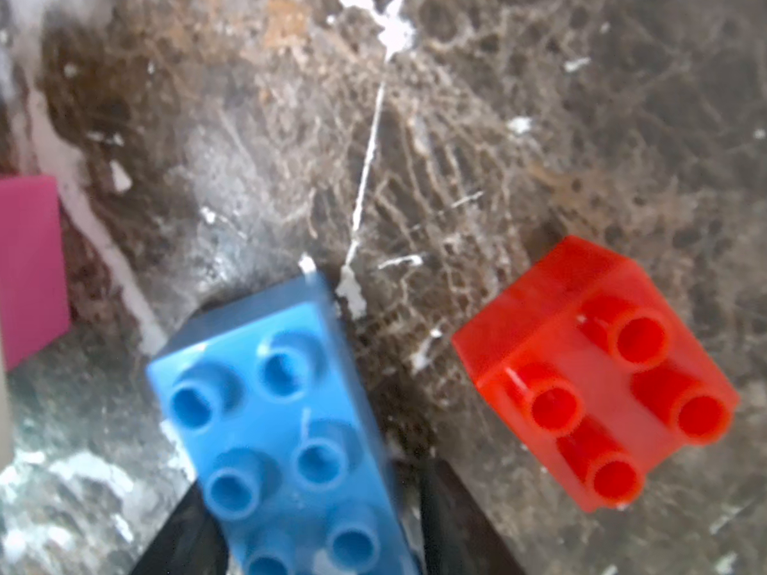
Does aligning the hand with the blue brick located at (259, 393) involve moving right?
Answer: Nope
